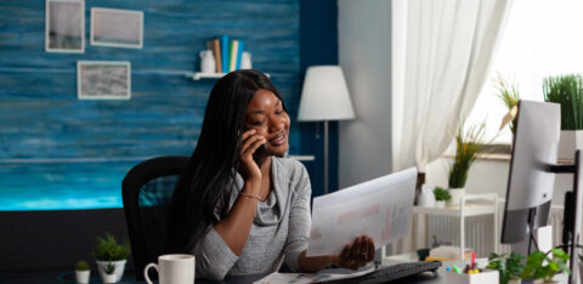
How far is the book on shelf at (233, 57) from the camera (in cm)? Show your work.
Opposite edges: (235, 39), (232, 71)
Physical size ≈ 21.0 cm
Size in pixels = √((235 − 232)² + (71 − 39)²) = 32 px
Focal length ≈ 670 px
Depth = focal length × physical size ÷ size in pixels = 670 × 21.0 ÷ 32 = 439.7 cm
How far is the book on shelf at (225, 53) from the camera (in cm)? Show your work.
Opposite edges: (225, 34), (225, 72)
Physical size ≈ 25.2 cm
Size in pixels = 72 − 34 = 38 px
Depth = focal length × physical size ÷ size in pixels = 670 × 25.2 ÷ 38 = 444.3 cm
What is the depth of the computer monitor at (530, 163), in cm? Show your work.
Opposite edges: (539, 101), (521, 242)
Physical size ≈ 31.8 cm
Size in pixels = √((539 − 521)² + (242 − 101)²) = 142 px
Depth = focal length × physical size ÷ size in pixels = 670 × 31.8 ÷ 142 = 150.0 cm
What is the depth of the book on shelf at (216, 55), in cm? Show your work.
Opposite edges: (215, 38), (218, 73)
Physical size ≈ 23.2 cm
Size in pixels = √((218 − 215)² + (73 − 38)²) = 35 px
Depth = focal length × physical size ÷ size in pixels = 670 × 23.2 ÷ 35 = 444.1 cm
